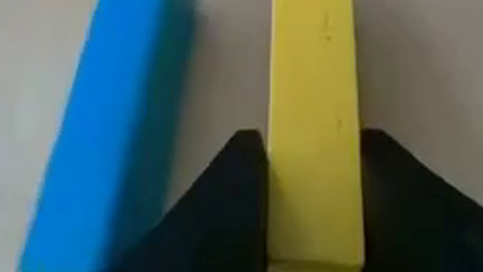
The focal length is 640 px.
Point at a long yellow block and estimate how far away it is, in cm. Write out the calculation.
Pixel: (313, 100)
Edges: (271, 89), (357, 90)
Apparent size = √((357 − 271)² + (90 − 89)²) = 86 px
Real size ≈ 1.4 cm
Depth = focal length × real size / apparent size = 640 × 1.4 / 86 = 10.4 cm
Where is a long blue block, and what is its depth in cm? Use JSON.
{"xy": [104, 182], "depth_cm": 10.3}
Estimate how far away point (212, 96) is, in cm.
13.9
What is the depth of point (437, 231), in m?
0.069
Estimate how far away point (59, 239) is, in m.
0.099
